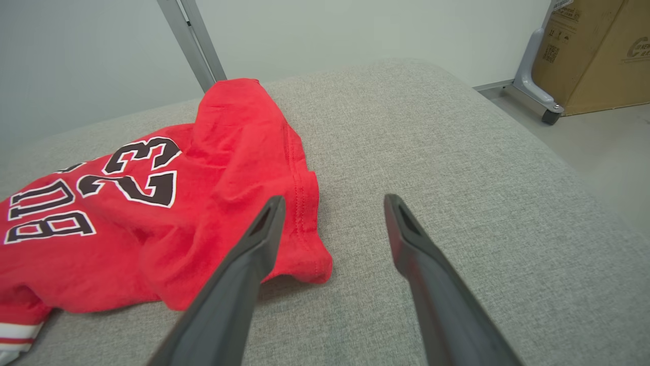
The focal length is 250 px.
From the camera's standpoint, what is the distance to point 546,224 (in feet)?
0.61

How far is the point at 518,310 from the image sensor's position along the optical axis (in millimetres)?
152

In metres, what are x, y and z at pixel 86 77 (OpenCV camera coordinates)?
(-0.556, -0.241, 0.556)

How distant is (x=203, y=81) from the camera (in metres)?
0.63

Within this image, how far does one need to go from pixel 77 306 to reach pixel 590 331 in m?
0.33

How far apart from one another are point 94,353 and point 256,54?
633mm

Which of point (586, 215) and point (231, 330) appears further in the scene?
point (586, 215)

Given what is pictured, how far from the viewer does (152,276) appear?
151 millimetres

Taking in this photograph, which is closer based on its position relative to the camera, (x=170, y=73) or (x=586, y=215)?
(x=586, y=215)

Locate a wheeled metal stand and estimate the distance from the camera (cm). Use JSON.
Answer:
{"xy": [533, 96], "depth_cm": 88.9}

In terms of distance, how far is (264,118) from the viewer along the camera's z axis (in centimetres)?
26.4

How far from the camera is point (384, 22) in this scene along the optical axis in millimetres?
640

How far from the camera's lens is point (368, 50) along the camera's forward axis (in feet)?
2.22

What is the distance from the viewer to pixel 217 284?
67mm

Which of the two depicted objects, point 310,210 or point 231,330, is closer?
point 231,330

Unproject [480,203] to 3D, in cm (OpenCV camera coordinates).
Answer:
(12.7, 1.8, 20.4)

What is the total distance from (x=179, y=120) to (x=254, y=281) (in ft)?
1.09

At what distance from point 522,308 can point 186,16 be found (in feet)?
2.38
